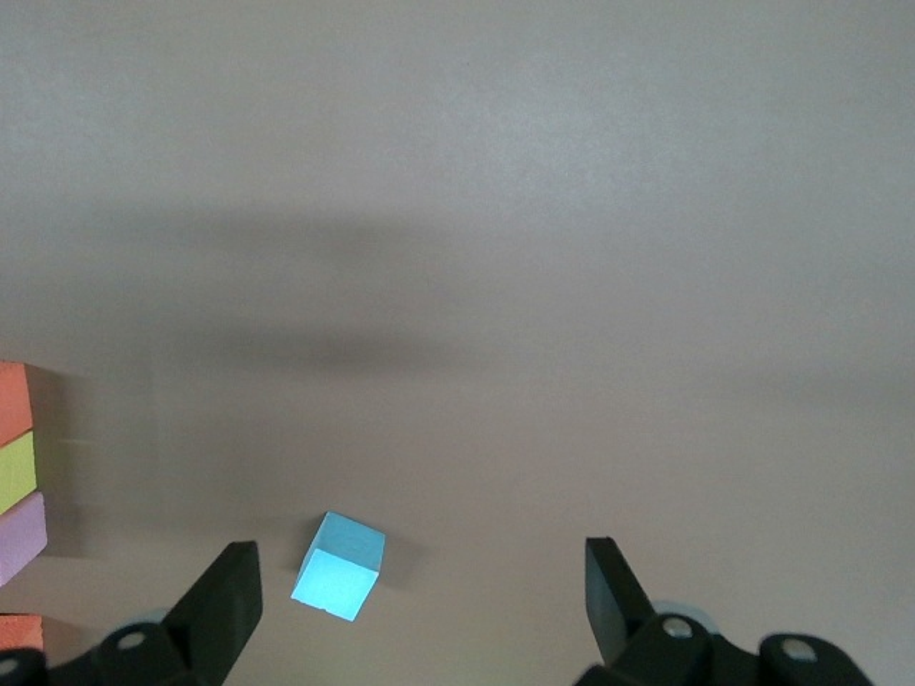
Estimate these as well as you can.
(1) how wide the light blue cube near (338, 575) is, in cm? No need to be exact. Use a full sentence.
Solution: The true width of the light blue cube near (338, 575) is 6 centimetres.
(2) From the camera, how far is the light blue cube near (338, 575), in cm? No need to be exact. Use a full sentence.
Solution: The z-distance from the camera to the light blue cube near (338, 575) is 49 centimetres.
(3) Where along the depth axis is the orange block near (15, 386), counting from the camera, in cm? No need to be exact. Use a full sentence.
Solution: Looking through the camera, the orange block near (15, 386) is about 47 centimetres away.
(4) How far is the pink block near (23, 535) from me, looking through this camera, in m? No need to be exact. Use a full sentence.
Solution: The estimated depth of the pink block near (23, 535) from the camera is 0.50 metres.
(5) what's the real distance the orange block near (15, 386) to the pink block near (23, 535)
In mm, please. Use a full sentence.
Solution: The distance separating the orange block near (15, 386) and the pink block near (23, 535) is roughly 140 millimetres.
